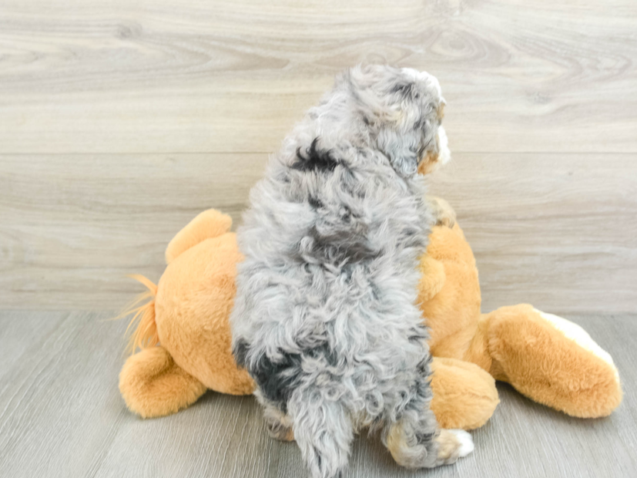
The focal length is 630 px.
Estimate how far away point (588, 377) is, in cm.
61.5
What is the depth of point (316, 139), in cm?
51.5
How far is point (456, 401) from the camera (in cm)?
59.6
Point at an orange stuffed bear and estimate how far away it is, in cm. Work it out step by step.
Pixel: (447, 310)
Edge pixels: (135, 318), (612, 364)
Size in pixels = sqrt((612 - 135)^2 + (364 - 318)^2) = 479 px
Physical size: about 48.0 cm
Distance from the camera = focal length * physical size / size in pixels = 630 * 48.0 / 479 = 63.1 cm
